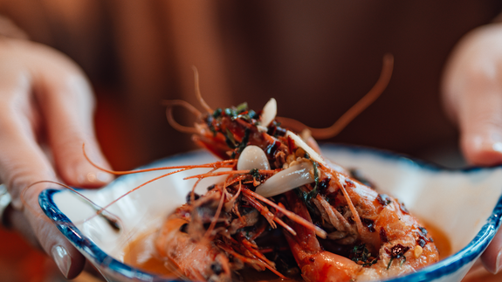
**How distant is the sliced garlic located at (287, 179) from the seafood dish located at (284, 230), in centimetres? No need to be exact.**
approx. 2 cm

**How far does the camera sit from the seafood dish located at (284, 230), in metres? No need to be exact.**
approx. 0.25 m

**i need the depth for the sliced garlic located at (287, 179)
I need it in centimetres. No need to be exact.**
approx. 24 cm

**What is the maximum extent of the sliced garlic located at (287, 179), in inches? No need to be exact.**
approx. 1 in

